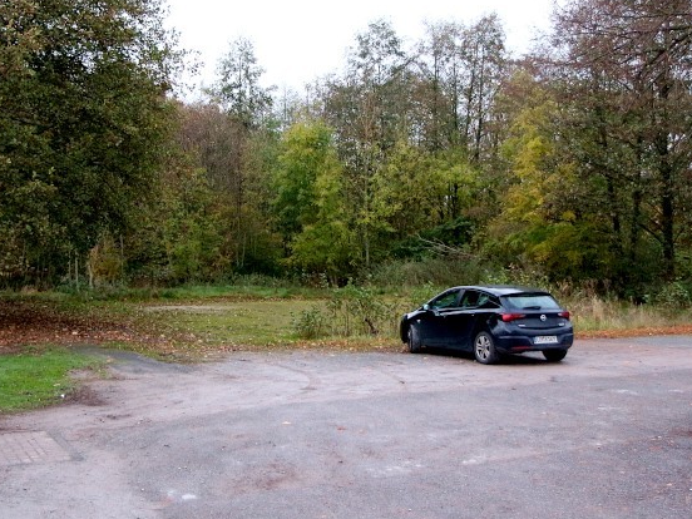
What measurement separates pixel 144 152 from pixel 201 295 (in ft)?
80.4

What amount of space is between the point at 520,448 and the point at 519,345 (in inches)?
263

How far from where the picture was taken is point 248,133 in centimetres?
5446

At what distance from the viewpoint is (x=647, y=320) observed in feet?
80.4

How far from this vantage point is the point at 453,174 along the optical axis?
47452 millimetres

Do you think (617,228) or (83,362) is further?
(617,228)

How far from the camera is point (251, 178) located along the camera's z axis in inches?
2017

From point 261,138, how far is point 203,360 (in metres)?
40.3

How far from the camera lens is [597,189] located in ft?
102

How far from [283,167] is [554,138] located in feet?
72.2

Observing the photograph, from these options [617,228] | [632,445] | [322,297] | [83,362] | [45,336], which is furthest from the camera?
[322,297]

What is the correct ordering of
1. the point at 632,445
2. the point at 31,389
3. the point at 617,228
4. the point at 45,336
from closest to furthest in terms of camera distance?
1. the point at 632,445
2. the point at 31,389
3. the point at 45,336
4. the point at 617,228

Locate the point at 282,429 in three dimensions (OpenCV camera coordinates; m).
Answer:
(-0.74, 1.97, 9.45)

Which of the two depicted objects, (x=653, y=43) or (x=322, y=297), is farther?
(x=322, y=297)

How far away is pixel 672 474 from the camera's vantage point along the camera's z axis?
749 centimetres

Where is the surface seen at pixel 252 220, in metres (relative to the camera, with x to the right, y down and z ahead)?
(-5.97, -2.53, 51.30)

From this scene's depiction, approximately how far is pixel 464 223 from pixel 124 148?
94.1 feet

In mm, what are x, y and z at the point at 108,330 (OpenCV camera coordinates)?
(-6276, 1863, 21289)

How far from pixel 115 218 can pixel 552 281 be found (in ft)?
60.6

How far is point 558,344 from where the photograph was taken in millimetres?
15359

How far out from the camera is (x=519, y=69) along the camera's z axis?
3592cm

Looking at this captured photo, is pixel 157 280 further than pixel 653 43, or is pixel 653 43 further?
pixel 157 280

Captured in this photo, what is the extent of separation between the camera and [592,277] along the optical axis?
33.0 metres
